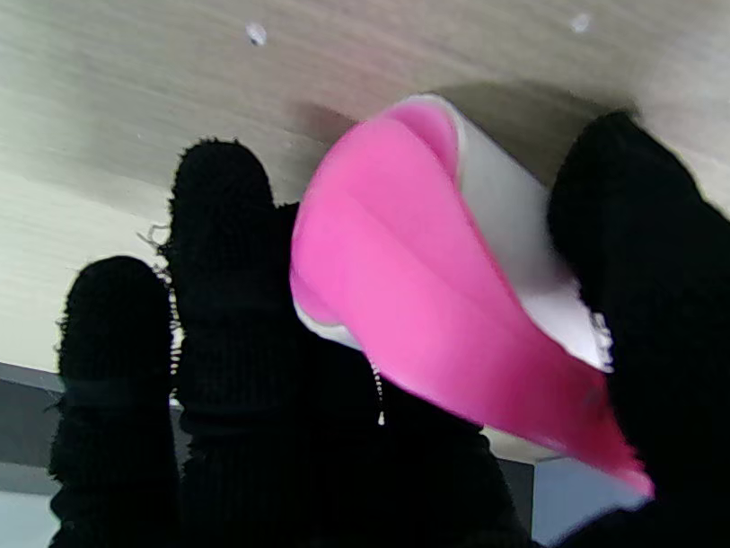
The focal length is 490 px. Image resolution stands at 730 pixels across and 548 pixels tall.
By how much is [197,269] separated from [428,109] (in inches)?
1.82

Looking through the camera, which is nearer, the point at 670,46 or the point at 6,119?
the point at 670,46

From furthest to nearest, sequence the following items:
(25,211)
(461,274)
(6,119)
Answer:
1. (25,211)
2. (6,119)
3. (461,274)

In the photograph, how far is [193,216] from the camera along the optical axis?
0.269 feet

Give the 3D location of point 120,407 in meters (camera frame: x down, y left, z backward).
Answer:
(0.027, 0.049, -0.099)

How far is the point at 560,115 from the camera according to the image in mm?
86

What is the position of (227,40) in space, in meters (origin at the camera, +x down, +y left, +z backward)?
(-0.038, 0.022, -0.081)

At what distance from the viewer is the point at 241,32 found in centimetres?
7.9

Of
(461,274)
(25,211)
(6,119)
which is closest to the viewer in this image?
(461,274)

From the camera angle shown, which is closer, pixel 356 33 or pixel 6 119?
pixel 356 33

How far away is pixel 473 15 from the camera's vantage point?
0.235 feet

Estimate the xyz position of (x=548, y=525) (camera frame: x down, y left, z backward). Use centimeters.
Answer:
(19.7, -14.3, -37.5)

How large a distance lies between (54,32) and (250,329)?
0.060 meters

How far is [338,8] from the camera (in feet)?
0.240

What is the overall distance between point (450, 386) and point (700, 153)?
66 mm

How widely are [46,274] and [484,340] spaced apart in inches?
6.72

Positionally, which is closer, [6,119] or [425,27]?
[425,27]

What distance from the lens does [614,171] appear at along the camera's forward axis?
0.076 m

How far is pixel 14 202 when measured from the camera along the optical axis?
0.136 metres

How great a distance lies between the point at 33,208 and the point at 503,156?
12.6 cm

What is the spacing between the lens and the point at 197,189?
83 mm

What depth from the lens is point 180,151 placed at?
0.354 feet

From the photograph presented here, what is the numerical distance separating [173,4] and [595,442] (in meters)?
0.092
